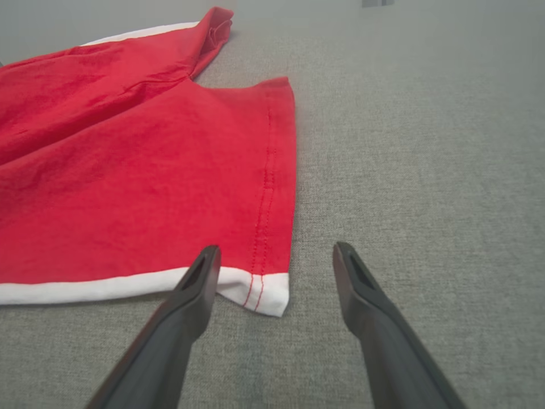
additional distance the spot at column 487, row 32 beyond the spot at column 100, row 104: 5 cm
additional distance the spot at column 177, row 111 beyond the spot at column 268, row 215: 5 cm
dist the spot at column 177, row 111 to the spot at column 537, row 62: 27 cm
